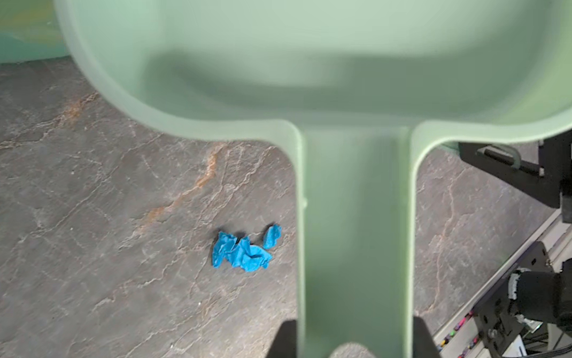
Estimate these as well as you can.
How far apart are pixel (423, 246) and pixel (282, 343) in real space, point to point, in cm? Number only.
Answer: 41.1
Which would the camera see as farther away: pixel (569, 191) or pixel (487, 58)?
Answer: pixel (569, 191)
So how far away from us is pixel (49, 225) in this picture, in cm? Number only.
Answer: 30.4
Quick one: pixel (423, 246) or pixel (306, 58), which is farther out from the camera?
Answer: pixel (423, 246)
